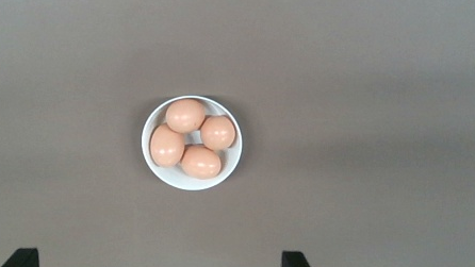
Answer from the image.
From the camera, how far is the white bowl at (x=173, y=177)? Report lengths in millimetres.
Approx. 510 millimetres
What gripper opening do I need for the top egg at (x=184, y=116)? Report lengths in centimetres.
Approx. 4.5 centimetres
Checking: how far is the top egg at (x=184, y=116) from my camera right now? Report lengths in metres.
Approx. 0.475 metres
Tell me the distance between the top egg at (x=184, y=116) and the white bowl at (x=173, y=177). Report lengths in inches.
Approx. 3.3 inches
